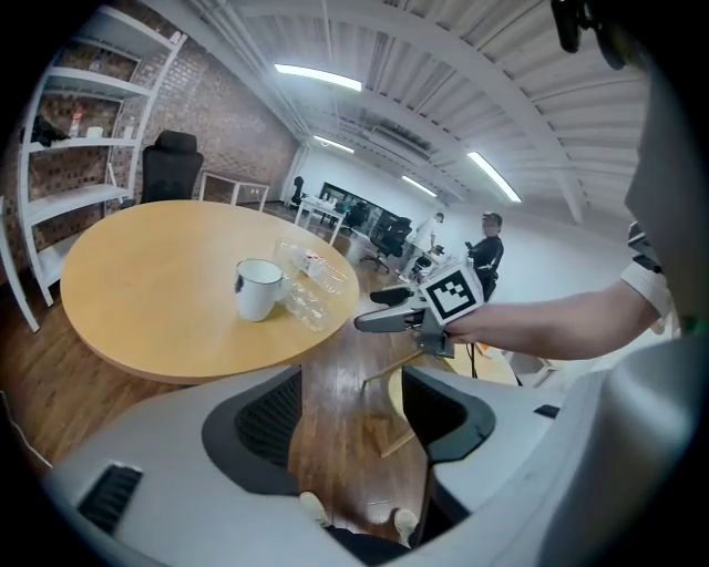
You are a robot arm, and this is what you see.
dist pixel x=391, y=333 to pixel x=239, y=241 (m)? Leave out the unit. 1.61
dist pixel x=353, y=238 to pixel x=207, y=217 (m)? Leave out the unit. 4.75
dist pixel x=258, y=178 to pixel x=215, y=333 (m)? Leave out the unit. 5.00
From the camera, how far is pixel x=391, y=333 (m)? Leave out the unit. 1.71
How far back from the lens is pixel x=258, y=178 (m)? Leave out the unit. 3.69
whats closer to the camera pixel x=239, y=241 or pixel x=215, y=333 pixel x=215, y=333
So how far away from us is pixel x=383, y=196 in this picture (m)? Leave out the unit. 5.26
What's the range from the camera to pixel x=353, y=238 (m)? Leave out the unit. 5.15
